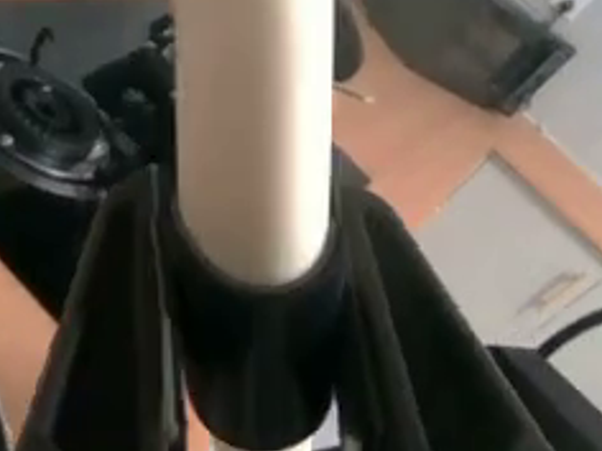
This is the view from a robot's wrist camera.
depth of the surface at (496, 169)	64.1 in
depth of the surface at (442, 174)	52.5 in
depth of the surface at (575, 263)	63.0 in
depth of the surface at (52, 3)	34.1 in
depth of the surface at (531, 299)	63.8 in
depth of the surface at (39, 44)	30.8 in
